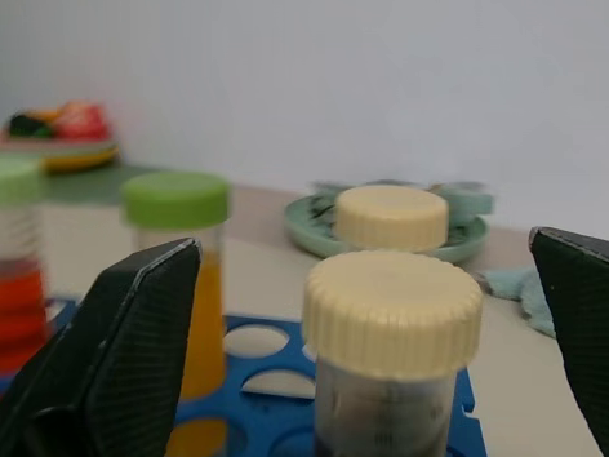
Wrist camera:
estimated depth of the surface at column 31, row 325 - 7in
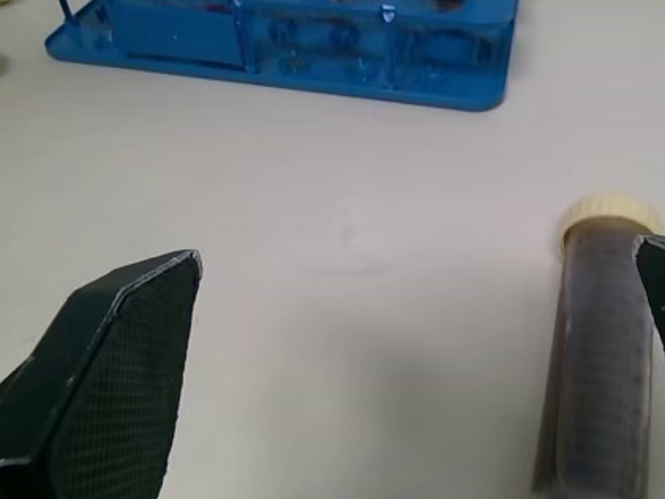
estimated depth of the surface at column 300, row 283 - 8in
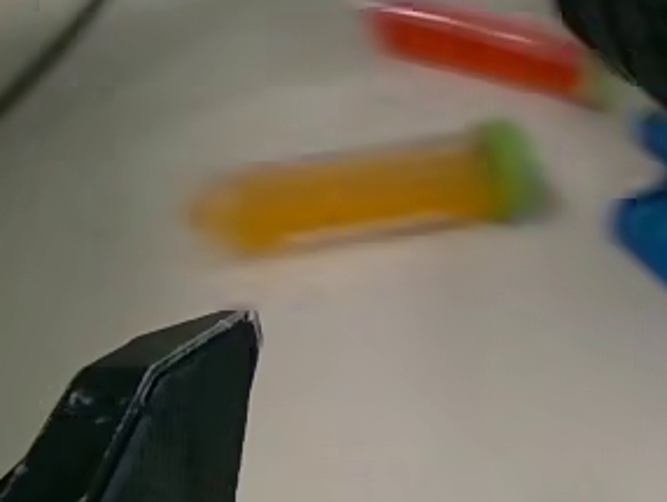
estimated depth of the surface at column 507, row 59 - 14in
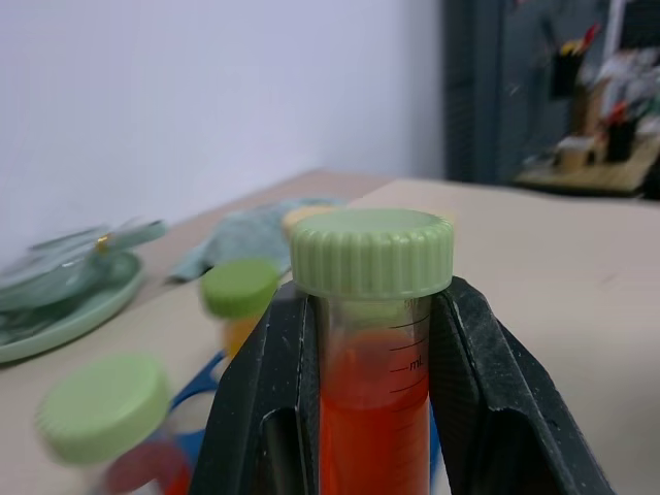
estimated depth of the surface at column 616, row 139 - 44in
